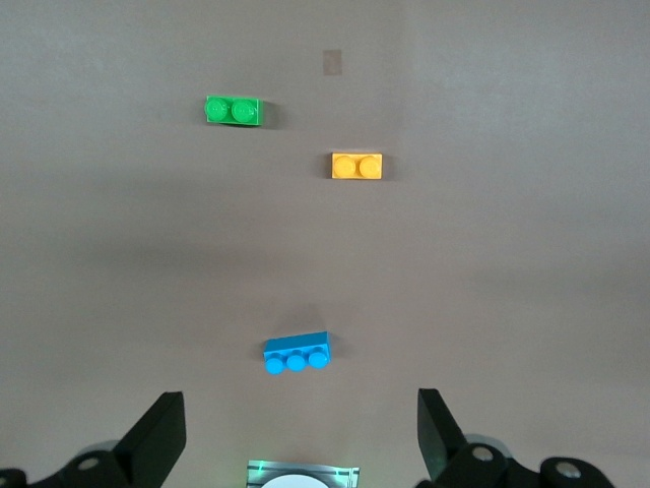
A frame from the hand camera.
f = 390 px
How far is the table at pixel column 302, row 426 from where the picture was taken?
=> 0.660 metres
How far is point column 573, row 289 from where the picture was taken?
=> 0.582 metres
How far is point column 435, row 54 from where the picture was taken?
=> 0.491 metres
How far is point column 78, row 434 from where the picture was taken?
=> 0.668 metres
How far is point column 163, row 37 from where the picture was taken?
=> 0.487 metres
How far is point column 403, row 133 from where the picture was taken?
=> 0.520 metres
